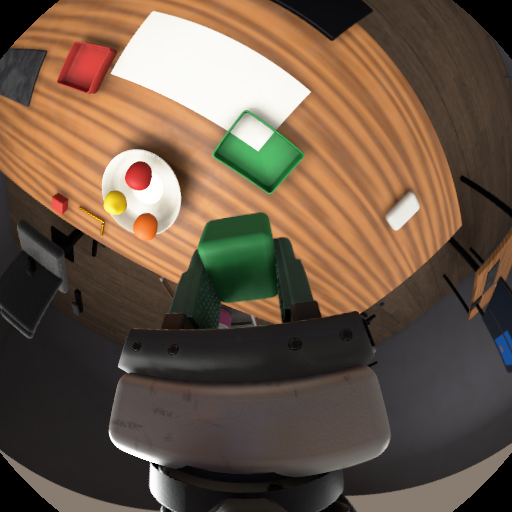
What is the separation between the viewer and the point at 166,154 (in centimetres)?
30.8

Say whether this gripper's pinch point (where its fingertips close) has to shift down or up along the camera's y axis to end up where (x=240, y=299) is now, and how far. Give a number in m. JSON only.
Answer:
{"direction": "down", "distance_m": 0.022}

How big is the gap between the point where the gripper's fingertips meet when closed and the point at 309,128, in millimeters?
302

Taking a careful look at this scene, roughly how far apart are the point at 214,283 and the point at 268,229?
0.146ft

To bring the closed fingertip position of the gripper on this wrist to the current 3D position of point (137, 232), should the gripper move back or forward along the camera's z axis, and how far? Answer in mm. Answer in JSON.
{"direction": "forward", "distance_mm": 171}

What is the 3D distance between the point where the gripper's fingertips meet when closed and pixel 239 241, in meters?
0.04

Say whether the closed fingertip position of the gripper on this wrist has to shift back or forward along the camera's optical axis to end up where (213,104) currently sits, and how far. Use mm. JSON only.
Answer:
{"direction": "forward", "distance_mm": 122}

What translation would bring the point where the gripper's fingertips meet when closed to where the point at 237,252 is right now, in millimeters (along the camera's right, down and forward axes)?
(-2, -8, -34)

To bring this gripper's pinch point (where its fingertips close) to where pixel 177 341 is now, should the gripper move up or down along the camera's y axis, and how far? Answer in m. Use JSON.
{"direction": "down", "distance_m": 0.026}

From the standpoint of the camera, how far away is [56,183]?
293 millimetres

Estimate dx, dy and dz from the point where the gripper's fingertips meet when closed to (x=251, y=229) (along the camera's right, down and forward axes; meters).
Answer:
(0.005, -0.019, -0.033)

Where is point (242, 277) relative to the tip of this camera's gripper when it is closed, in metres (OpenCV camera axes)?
(0.000, 0.006, -0.023)

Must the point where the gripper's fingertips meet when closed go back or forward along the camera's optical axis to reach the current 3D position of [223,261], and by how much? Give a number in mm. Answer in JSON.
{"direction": "back", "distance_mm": 31}

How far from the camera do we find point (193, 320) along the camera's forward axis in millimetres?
82

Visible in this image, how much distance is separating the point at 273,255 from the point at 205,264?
3.7 centimetres

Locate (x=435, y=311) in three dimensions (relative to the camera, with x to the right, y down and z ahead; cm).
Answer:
(305.1, 94.3, 220.6)

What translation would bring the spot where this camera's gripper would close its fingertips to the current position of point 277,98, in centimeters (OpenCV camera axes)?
(4.3, -27.0, 11.9)

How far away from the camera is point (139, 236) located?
30.7 centimetres

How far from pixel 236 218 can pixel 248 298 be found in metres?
0.05

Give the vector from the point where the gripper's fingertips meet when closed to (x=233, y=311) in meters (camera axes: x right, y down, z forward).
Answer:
(-0.166, 0.422, 1.319)
